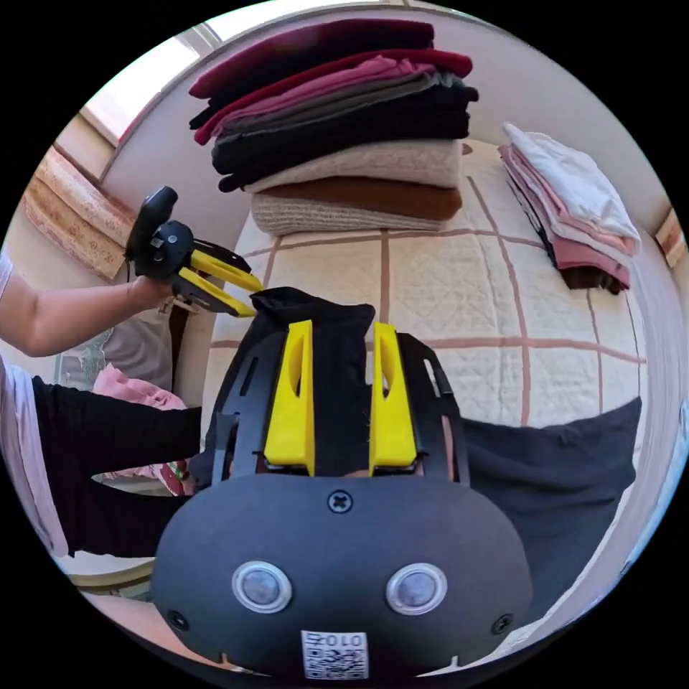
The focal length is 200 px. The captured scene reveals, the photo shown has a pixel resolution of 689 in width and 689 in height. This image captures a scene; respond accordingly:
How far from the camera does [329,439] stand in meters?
0.235

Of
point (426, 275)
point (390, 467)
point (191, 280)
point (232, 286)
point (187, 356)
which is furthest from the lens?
point (187, 356)

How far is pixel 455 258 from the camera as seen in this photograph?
0.248 m

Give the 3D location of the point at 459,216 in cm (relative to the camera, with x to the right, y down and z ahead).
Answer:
(19.3, -22.6, 26.1)

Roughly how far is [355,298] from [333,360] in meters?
0.090

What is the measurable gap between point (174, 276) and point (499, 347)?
401 millimetres

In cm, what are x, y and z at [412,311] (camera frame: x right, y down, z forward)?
(8.6, -5.0, 24.6)

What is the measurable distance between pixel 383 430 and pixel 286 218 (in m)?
0.348

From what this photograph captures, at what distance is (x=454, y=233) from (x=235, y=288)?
39.2 centimetres

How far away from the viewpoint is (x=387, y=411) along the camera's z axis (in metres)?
0.074

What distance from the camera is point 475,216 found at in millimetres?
253

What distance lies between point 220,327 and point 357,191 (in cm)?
31.6

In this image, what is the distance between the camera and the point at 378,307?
0.849 ft

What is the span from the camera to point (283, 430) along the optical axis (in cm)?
6.8

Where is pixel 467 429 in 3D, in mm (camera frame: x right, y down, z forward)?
(135, 86, 188)

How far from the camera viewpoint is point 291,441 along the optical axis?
65 millimetres

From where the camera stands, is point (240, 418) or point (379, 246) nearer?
point (240, 418)

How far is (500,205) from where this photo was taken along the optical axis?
0.807 feet

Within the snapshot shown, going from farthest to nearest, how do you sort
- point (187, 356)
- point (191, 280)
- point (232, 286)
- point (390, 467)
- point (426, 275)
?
1. point (187, 356)
2. point (232, 286)
3. point (426, 275)
4. point (191, 280)
5. point (390, 467)

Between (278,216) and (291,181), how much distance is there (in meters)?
0.071

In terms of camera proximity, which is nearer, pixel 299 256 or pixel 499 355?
pixel 499 355

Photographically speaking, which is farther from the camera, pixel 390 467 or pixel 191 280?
pixel 191 280

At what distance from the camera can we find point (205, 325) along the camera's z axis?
110.3 cm
